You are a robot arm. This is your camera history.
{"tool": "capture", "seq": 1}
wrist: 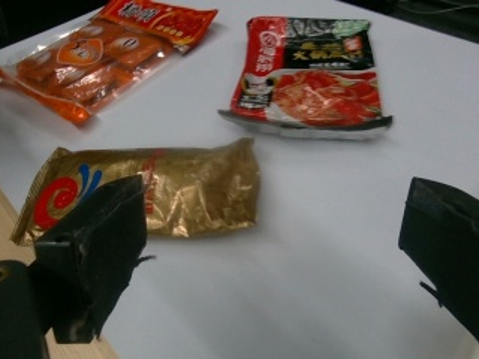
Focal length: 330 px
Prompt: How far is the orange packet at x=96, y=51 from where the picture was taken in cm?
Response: 39.3 cm

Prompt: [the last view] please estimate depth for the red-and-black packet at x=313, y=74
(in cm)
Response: 32.4 cm

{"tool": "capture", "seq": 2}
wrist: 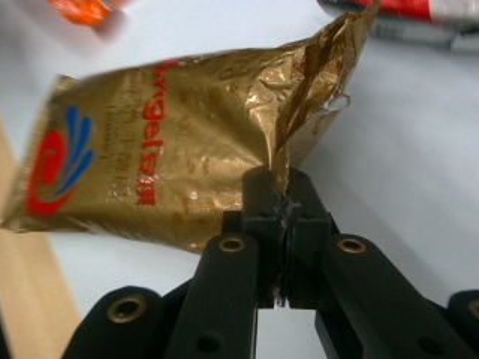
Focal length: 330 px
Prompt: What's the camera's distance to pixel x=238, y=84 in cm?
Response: 9.9 cm

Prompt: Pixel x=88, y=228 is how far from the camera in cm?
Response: 15.4 cm

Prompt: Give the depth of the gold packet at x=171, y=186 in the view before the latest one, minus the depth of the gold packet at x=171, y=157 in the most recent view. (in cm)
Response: 13.4 cm

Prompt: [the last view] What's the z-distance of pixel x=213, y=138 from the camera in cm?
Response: 10.7 cm

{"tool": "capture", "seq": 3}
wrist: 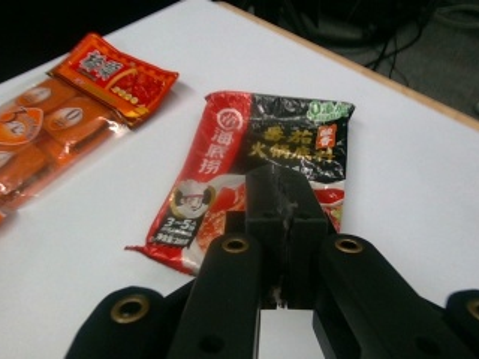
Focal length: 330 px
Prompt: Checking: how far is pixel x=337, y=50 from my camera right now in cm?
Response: 148.9 cm

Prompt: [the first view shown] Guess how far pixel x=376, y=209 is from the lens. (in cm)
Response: 25.9 cm

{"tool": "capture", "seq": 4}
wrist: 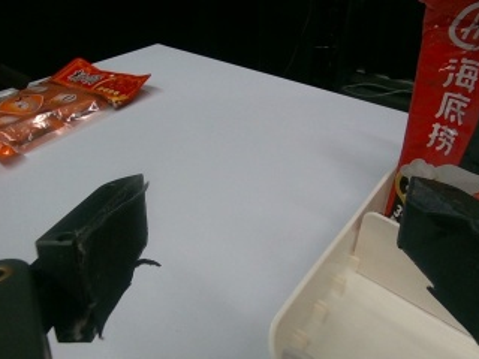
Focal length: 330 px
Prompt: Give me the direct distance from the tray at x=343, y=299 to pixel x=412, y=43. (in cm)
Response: 209.9 cm

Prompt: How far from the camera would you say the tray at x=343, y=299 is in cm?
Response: 22.4 cm

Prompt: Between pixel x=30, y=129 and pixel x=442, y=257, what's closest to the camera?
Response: pixel x=442, y=257

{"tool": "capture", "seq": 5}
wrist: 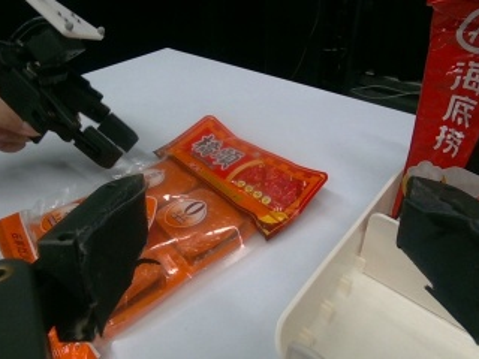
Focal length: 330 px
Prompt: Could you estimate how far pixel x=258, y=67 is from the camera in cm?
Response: 166.7 cm

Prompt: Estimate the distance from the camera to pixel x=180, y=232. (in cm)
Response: 26.1 cm

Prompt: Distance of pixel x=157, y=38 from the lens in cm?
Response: 144.3 cm

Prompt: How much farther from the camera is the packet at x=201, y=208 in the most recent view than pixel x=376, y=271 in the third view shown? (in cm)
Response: 21.4 cm

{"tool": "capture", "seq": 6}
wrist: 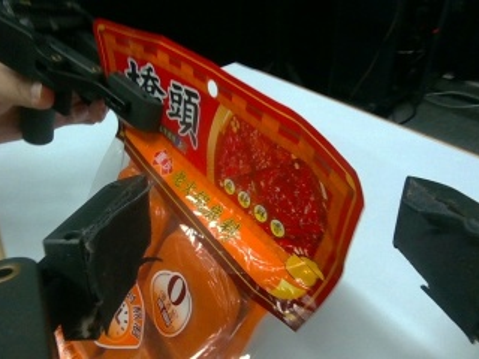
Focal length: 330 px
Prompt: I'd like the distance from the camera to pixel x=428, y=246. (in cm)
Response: 7.9 cm

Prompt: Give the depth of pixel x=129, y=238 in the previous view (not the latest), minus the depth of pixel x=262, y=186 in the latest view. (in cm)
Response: -8.4 cm

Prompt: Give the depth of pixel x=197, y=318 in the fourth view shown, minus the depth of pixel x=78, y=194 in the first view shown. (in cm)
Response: -3.5 cm

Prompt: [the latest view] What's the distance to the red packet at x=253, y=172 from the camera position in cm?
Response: 16.4 cm

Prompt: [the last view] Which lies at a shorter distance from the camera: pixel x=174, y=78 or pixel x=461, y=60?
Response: pixel x=174, y=78

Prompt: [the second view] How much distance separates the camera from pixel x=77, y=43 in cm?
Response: 22.6 cm

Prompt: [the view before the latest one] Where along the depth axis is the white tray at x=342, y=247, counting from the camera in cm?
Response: 20.5 cm

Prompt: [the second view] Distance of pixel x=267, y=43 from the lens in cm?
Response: 18.2 cm

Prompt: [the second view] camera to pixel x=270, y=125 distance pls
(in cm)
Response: 9.5 cm

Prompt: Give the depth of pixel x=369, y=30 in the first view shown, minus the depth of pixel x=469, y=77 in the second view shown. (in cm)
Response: 24.4 cm

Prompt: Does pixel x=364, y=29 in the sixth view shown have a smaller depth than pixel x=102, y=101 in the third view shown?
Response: no

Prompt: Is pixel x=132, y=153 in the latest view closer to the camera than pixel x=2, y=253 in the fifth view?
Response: yes

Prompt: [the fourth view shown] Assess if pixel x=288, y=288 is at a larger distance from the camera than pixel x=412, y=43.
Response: no

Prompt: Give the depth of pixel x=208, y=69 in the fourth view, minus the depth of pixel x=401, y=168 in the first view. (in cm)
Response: 31.4 cm

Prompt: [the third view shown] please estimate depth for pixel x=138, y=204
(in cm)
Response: 29.9 cm

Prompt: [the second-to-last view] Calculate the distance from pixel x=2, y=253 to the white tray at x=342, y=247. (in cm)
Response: 26.1 cm

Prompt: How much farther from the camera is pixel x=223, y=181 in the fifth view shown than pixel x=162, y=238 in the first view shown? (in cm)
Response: 6.8 cm

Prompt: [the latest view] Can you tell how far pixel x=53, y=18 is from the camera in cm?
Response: 21.3 cm

